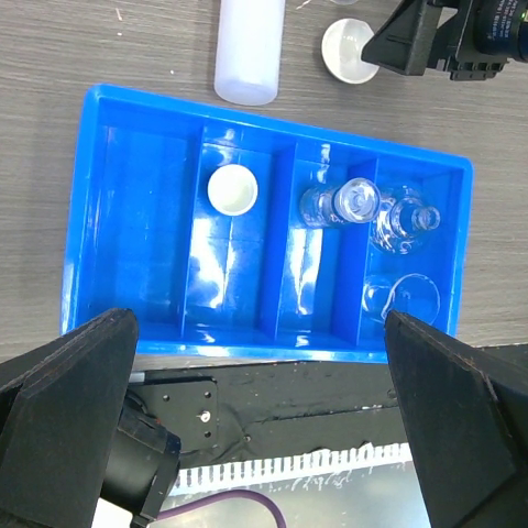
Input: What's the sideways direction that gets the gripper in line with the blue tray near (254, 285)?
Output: left
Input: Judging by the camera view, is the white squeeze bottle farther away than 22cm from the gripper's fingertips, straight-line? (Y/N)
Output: Y
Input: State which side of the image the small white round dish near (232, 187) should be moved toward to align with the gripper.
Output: right
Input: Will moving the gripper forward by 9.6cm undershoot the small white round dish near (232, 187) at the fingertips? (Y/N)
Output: Y
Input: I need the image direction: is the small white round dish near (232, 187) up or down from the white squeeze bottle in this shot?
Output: down
